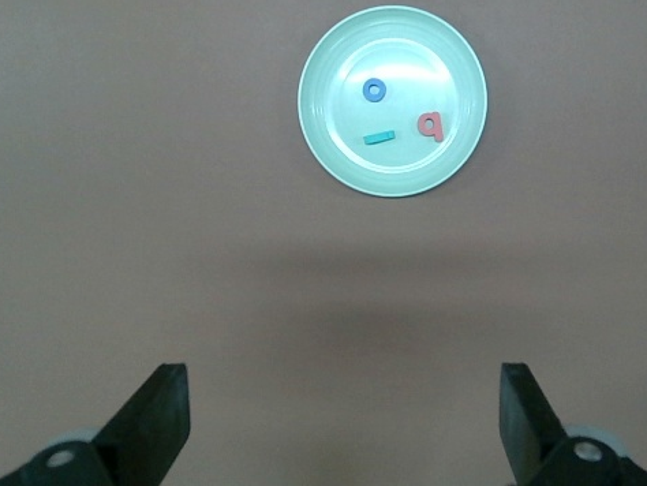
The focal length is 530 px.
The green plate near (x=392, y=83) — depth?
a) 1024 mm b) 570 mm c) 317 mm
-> b)
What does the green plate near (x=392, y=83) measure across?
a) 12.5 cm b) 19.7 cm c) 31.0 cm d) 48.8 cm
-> b)
